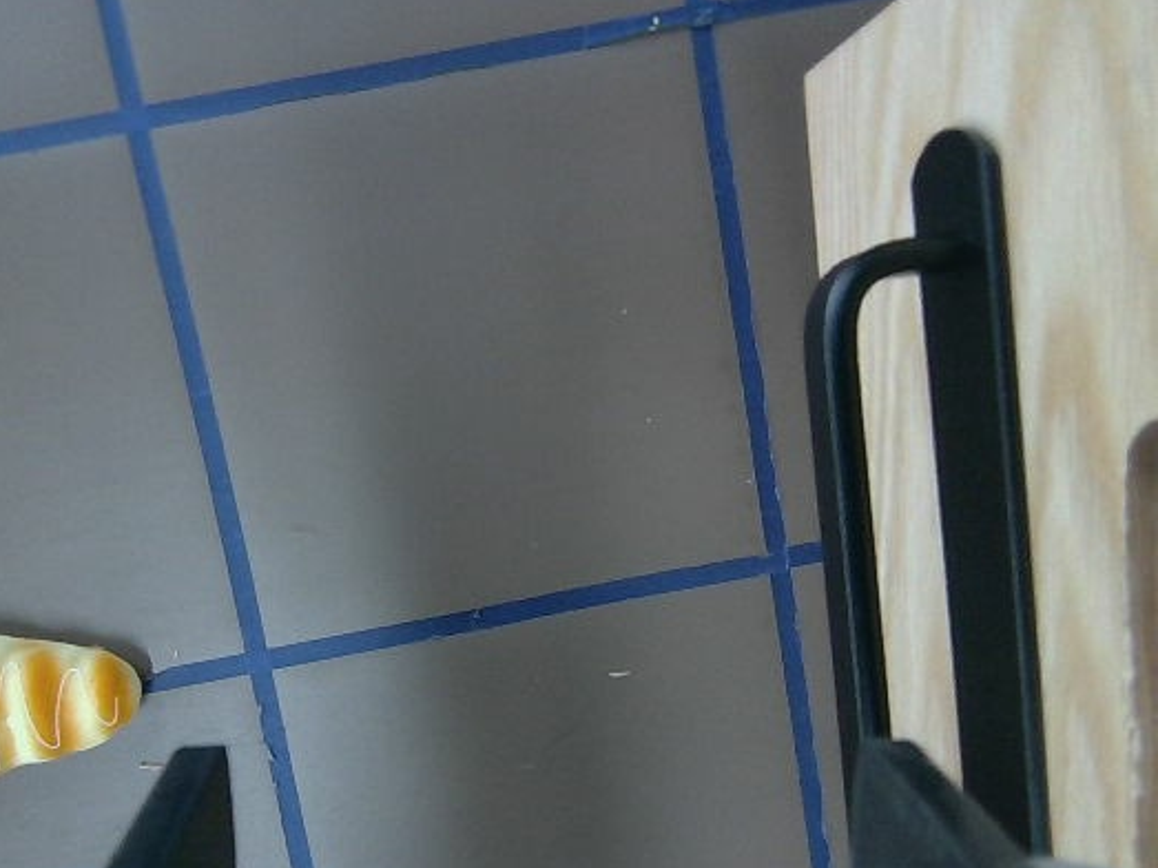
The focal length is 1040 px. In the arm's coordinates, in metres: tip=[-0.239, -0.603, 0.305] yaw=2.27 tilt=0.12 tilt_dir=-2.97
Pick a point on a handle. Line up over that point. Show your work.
Handle: pixel (959, 244)
Spot straight below the gripper: (467, 536)
Error right in the picture: about 0.115 m
Error up in the picture: about 0.094 m
Picture right, in the arm's axes = (cos(yaw), sin(yaw)) = (cos(2.27), sin(2.27)) = (-0.644, 0.765)
Picture up, in the arm's axes = (-sin(yaw), cos(yaw)) = (-0.765, -0.644)
Move = error right * picture right + error up * picture up = 0.115 * (-0.644, 0.765) + 0.094 * (-0.765, -0.644) = (-0.146, 0.027) m
New position = tip + move = (-0.239, -0.603) + (-0.146, 0.027) = (-0.385, -0.576) m
Length of the move = sqrt((-0.146)^2 + 0.027^2) = 0.148 m
Lined up to begin with (within 0.02 m)? 0.148 >= 0.02, so no
